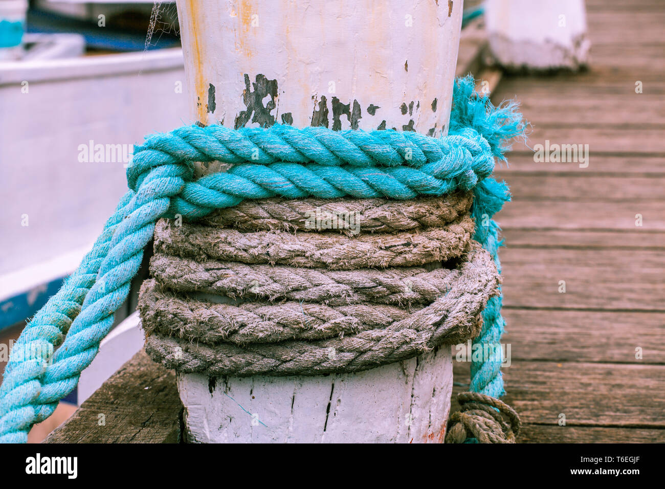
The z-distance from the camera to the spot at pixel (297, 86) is 86.2cm.
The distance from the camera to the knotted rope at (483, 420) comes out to 100.1cm.
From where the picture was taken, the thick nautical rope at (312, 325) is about 87.7cm away.
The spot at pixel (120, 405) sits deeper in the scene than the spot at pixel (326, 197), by 18.1cm.
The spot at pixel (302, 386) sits 90.1cm from the camera.
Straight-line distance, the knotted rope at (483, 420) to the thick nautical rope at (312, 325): 23.4cm.
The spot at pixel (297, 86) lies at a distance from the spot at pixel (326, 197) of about 9.9cm.
